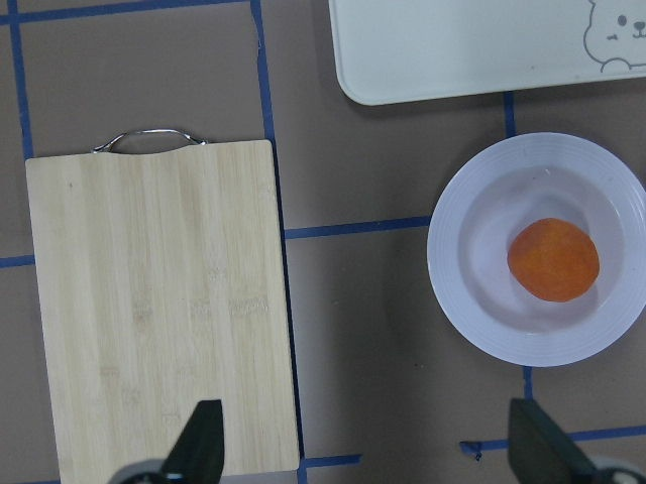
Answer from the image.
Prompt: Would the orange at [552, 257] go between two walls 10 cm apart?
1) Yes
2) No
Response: 1

